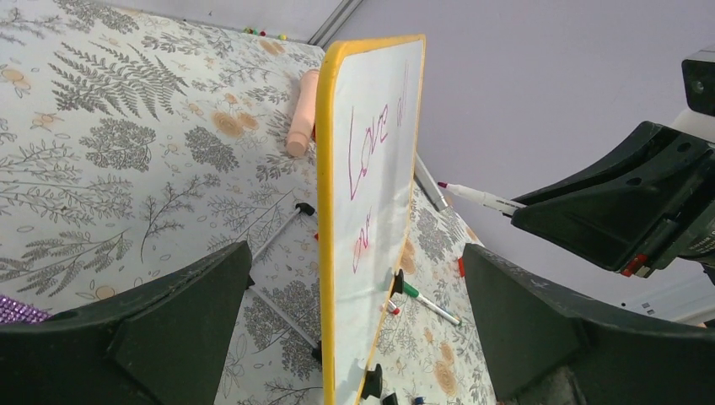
Q1. To keep the marker at 505,206 in view, which half of the photo should you cover, the right or left?
a) right b) left
A1. b

Q2. Which direction, right or left, in the camera's frame, would you tell someone to slide the gripper so it sits level with the marker at 505,206 side to side?
a) right b) left
A2. a

